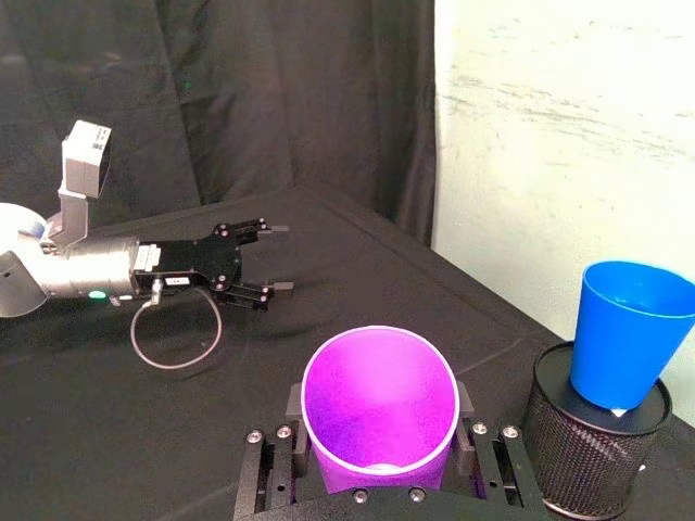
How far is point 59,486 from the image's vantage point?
0.341 metres

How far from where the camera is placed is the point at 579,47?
63.6cm

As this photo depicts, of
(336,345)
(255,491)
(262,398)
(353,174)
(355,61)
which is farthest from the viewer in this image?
(353,174)

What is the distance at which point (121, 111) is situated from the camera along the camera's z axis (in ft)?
2.282

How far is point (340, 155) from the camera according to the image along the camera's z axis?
2.986 ft

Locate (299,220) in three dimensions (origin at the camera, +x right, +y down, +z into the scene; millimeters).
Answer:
(-83, -71, 750)

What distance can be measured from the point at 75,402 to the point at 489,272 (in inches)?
31.50

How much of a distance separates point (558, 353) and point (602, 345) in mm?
71

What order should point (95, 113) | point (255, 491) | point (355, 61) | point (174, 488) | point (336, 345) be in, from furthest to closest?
point (355, 61) > point (95, 113) > point (174, 488) > point (336, 345) > point (255, 491)

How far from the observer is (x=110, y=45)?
652mm

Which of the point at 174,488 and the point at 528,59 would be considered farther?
the point at 528,59

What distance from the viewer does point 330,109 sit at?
855 mm

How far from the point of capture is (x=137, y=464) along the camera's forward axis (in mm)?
356

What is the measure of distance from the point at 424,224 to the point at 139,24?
71.1 cm

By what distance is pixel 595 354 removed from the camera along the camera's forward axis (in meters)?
0.258

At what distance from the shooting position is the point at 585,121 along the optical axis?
25.82 inches

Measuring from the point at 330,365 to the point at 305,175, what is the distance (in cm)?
77.9

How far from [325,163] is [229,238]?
50.9 centimetres

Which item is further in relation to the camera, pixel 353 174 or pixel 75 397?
pixel 353 174

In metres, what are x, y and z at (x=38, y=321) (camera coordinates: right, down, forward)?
(-0.383, 0.076, 0.527)

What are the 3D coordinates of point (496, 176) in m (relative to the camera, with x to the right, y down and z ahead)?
(0.302, -0.171, 0.858)

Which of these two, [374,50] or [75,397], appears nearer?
[75,397]

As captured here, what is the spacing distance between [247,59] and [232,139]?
0.475 ft
